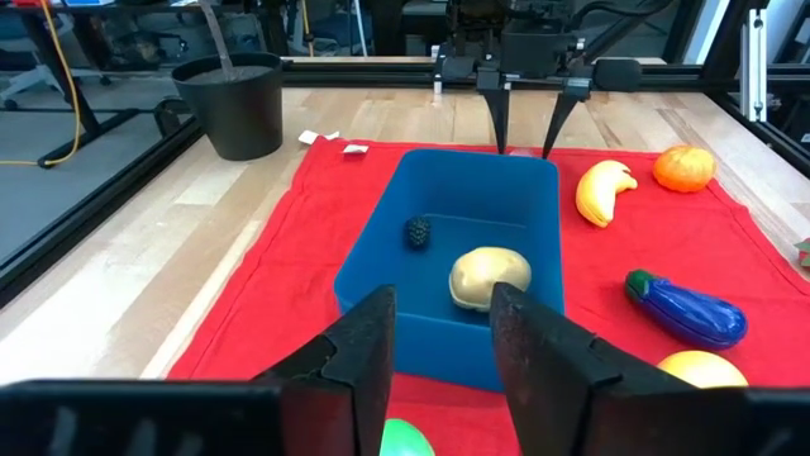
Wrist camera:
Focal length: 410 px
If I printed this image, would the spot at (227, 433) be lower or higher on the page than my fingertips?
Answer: In the image, the spot at (227, 433) appears lower than the fingertips.
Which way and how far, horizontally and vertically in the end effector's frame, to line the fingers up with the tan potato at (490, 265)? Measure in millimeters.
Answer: You'd move 45 mm right and 62 mm down.
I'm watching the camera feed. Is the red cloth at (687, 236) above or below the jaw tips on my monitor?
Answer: In the frame, the red cloth at (687, 236) is above the jaw tips.
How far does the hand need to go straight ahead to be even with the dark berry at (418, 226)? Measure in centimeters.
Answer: 23.0 cm ahead.
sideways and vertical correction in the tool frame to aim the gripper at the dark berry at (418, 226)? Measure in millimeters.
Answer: Move 3 mm left and 57 mm down.
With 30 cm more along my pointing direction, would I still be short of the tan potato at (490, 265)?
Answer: No
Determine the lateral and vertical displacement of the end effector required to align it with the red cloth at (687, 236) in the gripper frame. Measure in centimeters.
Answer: Move the gripper 23.0 cm right and 6.7 cm down.
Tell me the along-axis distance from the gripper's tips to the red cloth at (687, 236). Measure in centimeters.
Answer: 23.3 cm from the fingertips.
